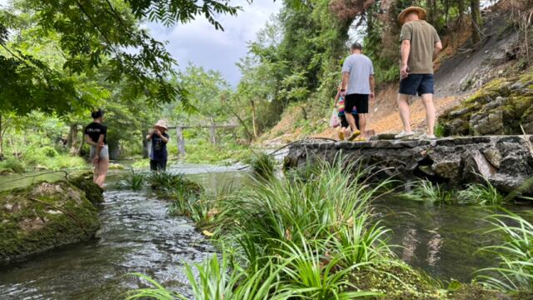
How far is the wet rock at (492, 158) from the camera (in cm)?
406.6
